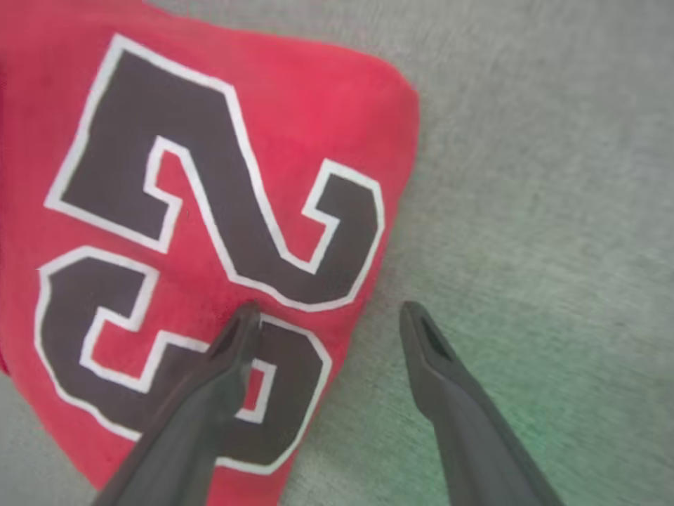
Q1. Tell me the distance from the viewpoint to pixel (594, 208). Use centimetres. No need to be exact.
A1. 10 cm

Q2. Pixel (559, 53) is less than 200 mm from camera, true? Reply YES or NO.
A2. YES

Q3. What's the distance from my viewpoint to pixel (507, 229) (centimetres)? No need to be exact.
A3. 11 cm

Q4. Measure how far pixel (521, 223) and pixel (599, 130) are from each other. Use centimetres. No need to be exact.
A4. 4 cm

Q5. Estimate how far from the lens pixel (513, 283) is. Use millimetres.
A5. 104 mm

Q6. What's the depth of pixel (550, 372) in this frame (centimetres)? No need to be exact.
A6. 10 cm

